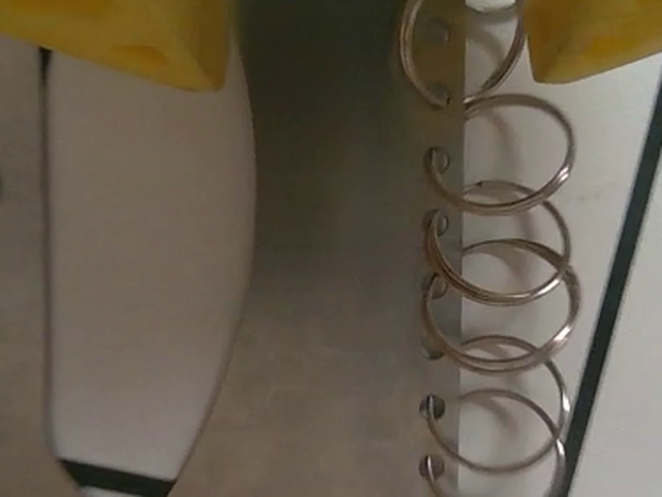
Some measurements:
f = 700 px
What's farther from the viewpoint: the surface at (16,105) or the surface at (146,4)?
The surface at (16,105).

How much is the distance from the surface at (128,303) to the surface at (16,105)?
About 0.034 meters.

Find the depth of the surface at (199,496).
About 0.113 meters.

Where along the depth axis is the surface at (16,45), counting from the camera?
About 0.112 meters.

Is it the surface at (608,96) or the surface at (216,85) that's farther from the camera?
The surface at (608,96).

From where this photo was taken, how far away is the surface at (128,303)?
About 0.113 meters.

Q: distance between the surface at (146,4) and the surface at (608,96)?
About 0.081 meters.

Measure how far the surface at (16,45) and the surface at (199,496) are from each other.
About 0.075 meters.

